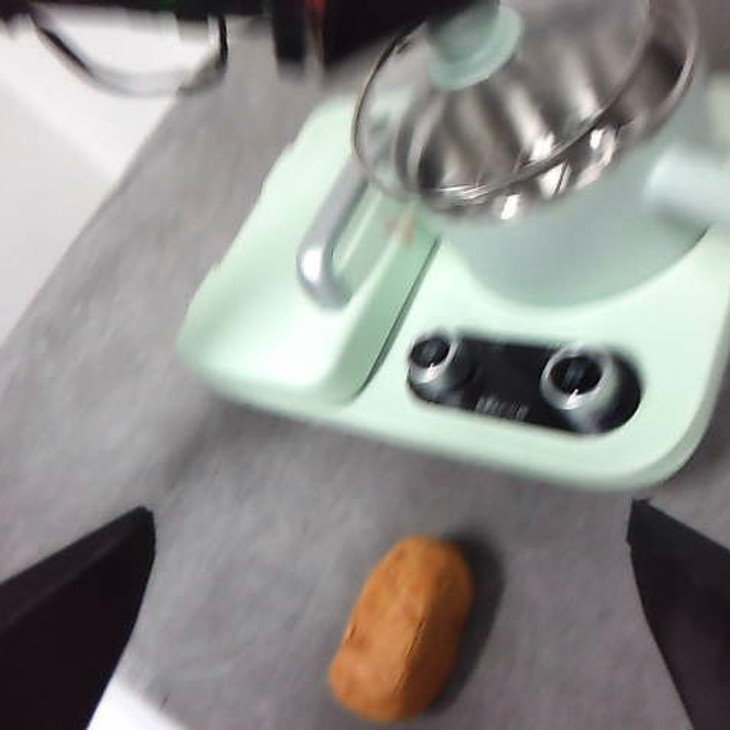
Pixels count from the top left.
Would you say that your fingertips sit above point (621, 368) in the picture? Nope.
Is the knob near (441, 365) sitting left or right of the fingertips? Right.
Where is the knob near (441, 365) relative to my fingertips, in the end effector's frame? 2.7cm to the right / 6.1cm down / 23.5cm forward.
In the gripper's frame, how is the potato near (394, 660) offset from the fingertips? 0.1cm to the right / 17.6cm down / 14.7cm forward.
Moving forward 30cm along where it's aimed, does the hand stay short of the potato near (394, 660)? Nope.
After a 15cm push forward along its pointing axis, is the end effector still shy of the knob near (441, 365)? Yep.
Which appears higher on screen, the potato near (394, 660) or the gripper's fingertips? The gripper's fingertips.
